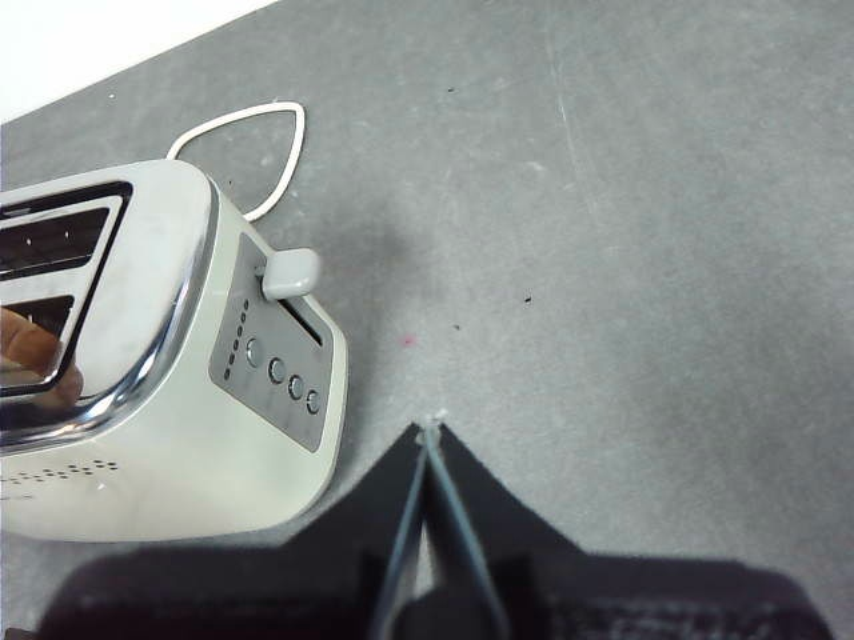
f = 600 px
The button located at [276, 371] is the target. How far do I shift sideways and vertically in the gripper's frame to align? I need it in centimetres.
8.3 centimetres left / 6.6 centimetres down
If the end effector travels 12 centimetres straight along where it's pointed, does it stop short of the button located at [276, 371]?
yes
